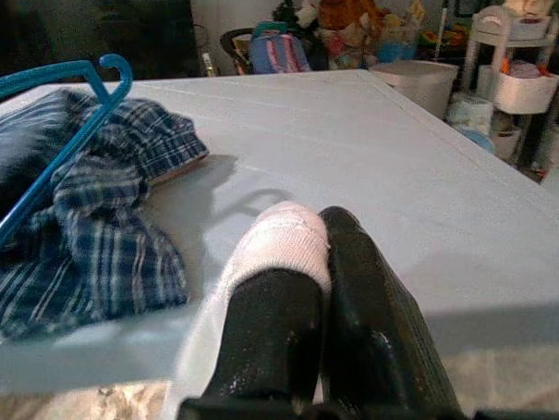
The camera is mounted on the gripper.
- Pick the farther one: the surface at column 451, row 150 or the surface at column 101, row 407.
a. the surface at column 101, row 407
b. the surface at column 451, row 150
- a
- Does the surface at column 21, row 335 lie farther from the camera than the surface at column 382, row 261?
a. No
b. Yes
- b
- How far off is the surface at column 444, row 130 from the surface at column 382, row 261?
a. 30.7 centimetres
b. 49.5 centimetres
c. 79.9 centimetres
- b
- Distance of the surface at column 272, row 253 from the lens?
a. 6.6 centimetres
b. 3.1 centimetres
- a
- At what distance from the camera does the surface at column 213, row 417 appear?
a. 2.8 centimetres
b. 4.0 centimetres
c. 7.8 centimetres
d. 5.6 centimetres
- d
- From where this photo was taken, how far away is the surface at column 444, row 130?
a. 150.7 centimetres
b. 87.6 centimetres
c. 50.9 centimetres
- c
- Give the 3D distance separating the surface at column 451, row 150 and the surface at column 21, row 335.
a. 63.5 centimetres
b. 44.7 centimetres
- b
